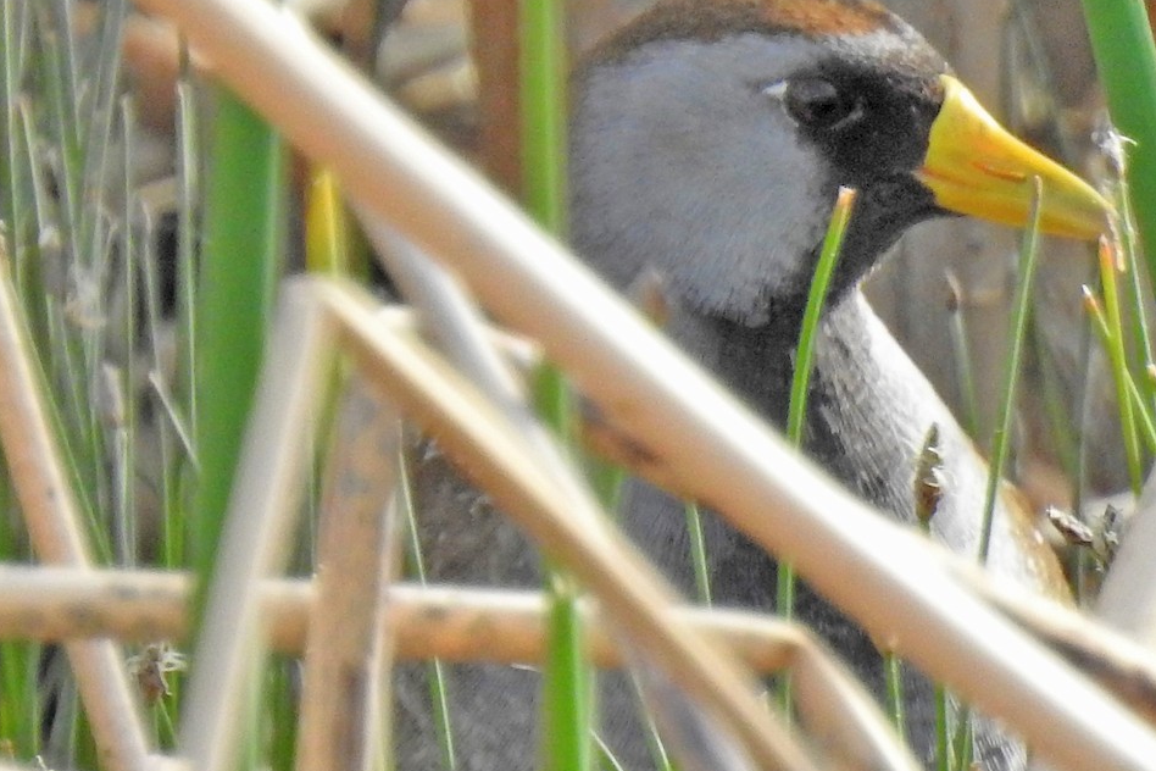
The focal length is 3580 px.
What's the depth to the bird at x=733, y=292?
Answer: approx. 42.1 centimetres
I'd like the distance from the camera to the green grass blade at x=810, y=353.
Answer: approx. 34.8 centimetres
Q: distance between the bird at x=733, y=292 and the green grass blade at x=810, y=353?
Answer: approx. 7.4 centimetres
